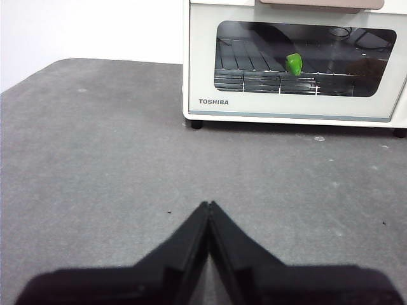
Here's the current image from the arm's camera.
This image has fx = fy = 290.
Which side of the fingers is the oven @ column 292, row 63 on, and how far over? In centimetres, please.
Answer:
Right by 10.9 cm.
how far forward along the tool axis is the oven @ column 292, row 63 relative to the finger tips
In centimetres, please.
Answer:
29.1 cm.
